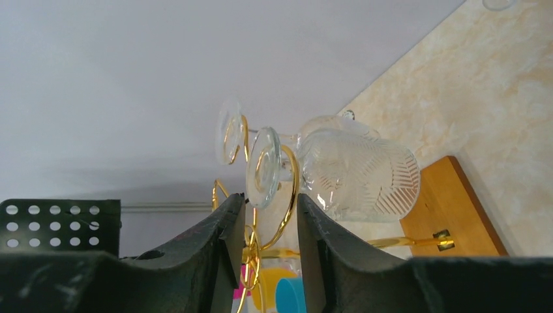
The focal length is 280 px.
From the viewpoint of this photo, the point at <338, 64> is 0.514 m away.
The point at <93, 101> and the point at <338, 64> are 0.460 m apart.
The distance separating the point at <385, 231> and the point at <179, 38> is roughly 0.475 m.
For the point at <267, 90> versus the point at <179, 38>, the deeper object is the point at <267, 90>.
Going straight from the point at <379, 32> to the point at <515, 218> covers 0.323 m.
